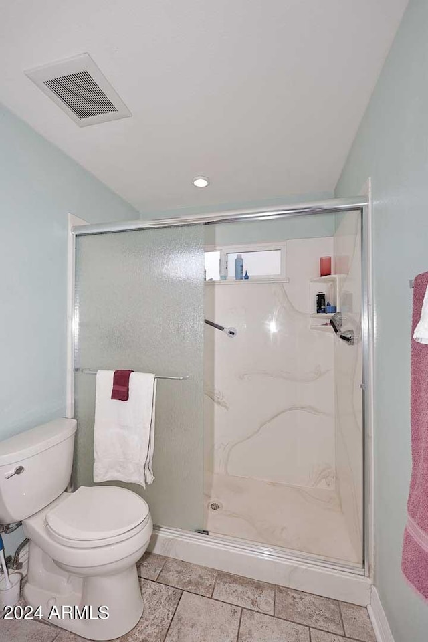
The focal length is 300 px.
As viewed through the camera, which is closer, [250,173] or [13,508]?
[13,508]

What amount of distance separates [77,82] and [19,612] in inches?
91.5

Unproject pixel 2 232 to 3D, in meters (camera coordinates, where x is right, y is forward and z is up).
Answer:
(-1.01, 1.40, 0.42)

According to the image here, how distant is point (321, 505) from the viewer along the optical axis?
2.04 meters

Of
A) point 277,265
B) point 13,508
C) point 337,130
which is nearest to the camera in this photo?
point 13,508

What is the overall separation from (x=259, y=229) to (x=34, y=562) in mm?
2453

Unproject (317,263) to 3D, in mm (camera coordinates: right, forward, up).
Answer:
(795, 2256, 437)

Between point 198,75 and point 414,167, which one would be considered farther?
point 198,75

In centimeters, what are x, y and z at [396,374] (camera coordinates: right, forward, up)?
(67, 108, -20)

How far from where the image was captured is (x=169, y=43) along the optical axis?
1085 mm

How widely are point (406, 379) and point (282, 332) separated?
52.2 inches

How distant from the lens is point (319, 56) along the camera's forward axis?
1.13 metres

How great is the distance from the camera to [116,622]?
1218 mm

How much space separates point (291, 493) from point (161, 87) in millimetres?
2585

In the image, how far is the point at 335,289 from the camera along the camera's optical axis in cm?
209

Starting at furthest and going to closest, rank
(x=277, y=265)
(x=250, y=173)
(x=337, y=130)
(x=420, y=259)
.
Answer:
(x=277, y=265)
(x=250, y=173)
(x=337, y=130)
(x=420, y=259)

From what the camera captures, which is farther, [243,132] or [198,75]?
[243,132]

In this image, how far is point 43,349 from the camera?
5.41 feet

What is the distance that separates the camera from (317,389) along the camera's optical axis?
2252 mm

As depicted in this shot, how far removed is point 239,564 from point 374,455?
35.0 inches

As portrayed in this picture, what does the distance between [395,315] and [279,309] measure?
1233 millimetres

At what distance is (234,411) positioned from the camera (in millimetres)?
2422

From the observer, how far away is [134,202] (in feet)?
8.03
